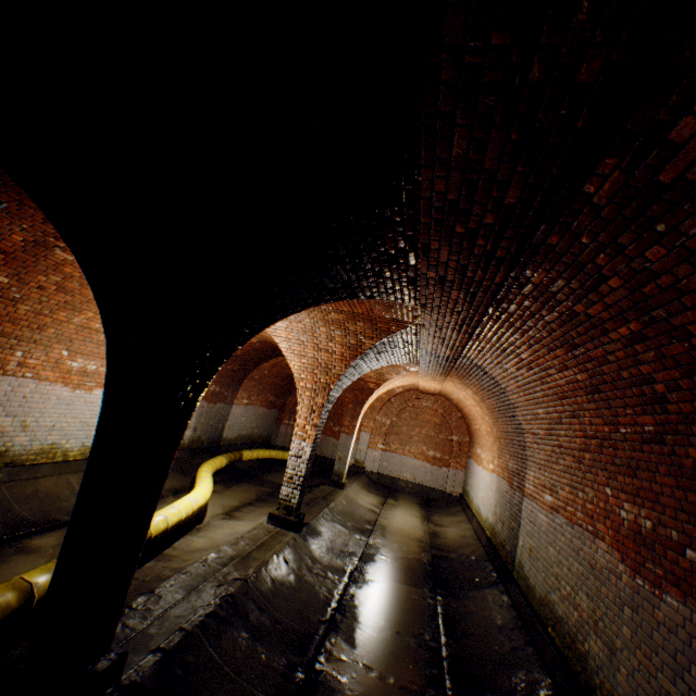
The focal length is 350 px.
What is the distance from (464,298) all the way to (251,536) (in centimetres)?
577

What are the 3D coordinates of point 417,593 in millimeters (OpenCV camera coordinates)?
(1374, 4878, 6922)

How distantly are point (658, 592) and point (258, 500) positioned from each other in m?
8.79

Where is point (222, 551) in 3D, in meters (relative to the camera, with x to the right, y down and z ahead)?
(-2.06, 3.34, 5.70)

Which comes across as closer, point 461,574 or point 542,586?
point 542,586

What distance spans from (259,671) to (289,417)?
47.1 ft

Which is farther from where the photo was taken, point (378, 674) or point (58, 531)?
point (58, 531)

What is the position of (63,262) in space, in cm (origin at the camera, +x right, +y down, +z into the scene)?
(-479, -144, 586)

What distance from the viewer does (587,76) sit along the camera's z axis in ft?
4.69

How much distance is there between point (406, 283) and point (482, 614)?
6134 millimetres

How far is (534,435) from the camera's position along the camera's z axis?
22.2ft

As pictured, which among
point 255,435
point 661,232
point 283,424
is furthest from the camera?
point 283,424

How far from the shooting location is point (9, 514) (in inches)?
231

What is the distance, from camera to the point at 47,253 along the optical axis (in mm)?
5578

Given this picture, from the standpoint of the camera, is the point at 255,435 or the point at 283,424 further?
the point at 283,424

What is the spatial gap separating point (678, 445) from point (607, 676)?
2.74m

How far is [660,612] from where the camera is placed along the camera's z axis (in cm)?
314

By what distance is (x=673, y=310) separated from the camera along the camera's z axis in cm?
243

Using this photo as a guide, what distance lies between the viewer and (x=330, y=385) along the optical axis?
7.58m

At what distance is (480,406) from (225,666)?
9.12 m

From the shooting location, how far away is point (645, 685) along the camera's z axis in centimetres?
316

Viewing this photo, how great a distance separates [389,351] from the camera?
7785 millimetres

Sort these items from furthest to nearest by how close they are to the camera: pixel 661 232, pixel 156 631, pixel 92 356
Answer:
1. pixel 92 356
2. pixel 156 631
3. pixel 661 232
